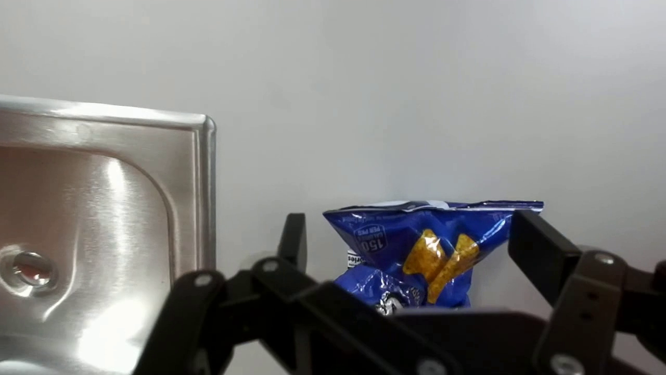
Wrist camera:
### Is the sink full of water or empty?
Empty

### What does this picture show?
A blue snack bag lies on a pale grey surface between the black fingers of a gripper, with a metal sink to the left.

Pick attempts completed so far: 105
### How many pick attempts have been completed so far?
105 pick attempts

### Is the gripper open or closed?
The gripper is open.

### I'm checking: the spot at pixel (99,113) further than 5 inches from the camera?
yes

### From where this photo was taken, how far away is the sink located at (184,172) in inches? Leave out the unit.
10.5

### Guess how far the spot at pixel (358,155) is from the lens. [inches] Leave out the unit.
10.4

